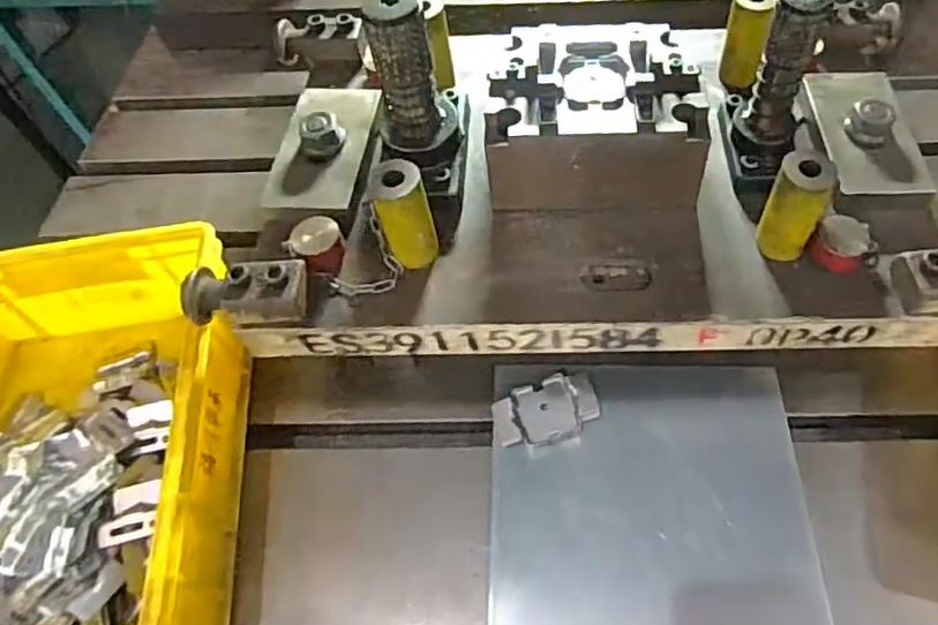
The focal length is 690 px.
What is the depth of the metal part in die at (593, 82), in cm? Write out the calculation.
Opposite edges: (561, 85), (626, 85)
Real size ≈ 5.4 cm
Size in the image = 626 - 561 = 65 px
Depth = focal length * real size / size in the image = 690 * 5.4 / 65 = 57.3 cm
